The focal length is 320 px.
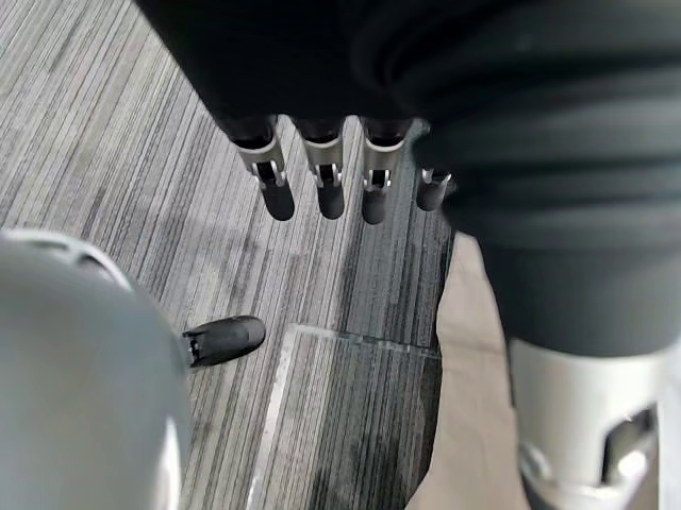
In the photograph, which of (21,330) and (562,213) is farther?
(21,330)

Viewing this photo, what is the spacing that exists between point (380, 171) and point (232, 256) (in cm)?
43.4

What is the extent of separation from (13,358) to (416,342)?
0.513 meters

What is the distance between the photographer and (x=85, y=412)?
0.140 m

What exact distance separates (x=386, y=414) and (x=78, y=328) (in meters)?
0.472

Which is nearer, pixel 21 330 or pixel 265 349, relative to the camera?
pixel 21 330

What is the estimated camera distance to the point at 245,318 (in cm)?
51.1

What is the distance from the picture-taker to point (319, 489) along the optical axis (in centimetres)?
48.5

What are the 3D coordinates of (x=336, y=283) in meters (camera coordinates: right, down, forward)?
(-0.022, 0.031, 0.554)

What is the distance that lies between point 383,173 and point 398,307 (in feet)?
1.435

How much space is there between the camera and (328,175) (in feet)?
0.537

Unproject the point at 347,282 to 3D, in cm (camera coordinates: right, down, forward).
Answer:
(-0.4, 3.0, 55.8)

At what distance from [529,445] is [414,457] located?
1.791ft

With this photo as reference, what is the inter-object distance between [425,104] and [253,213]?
0.530 m

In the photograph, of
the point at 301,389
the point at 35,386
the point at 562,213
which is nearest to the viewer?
the point at 562,213

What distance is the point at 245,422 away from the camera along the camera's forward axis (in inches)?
18.92

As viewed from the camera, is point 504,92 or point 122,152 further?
point 122,152

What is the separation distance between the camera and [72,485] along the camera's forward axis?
0.414ft

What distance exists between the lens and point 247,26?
62 millimetres

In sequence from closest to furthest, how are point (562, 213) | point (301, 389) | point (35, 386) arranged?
1. point (562, 213)
2. point (35, 386)
3. point (301, 389)

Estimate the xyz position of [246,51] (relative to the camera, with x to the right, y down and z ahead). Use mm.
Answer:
(-22, -46, 68)

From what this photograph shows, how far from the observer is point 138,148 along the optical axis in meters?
0.535

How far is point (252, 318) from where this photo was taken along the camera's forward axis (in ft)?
1.687
